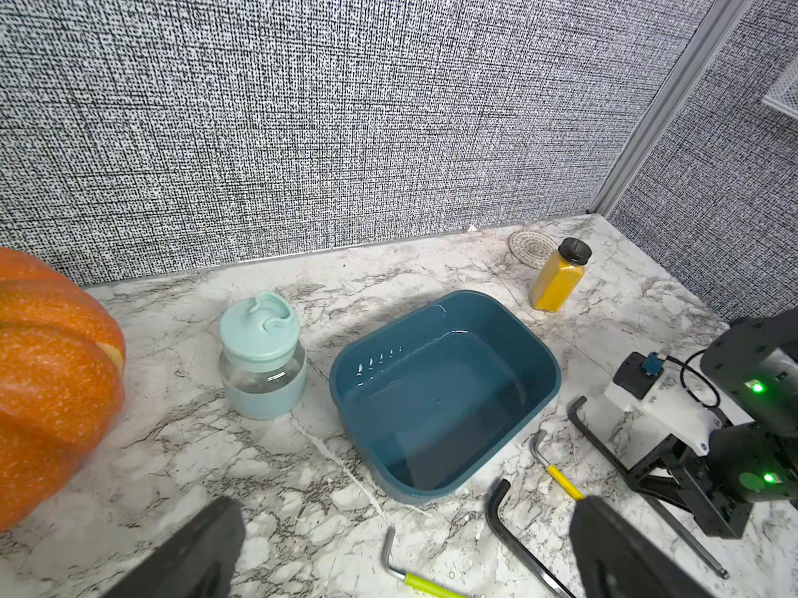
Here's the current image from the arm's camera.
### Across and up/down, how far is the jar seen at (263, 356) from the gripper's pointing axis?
left 11.2 centimeters, down 7.0 centimeters

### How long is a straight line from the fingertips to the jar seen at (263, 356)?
22.2 centimeters

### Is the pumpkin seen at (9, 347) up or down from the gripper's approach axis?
down

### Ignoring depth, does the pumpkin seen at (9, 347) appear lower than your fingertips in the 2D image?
no

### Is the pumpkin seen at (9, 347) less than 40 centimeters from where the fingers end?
yes

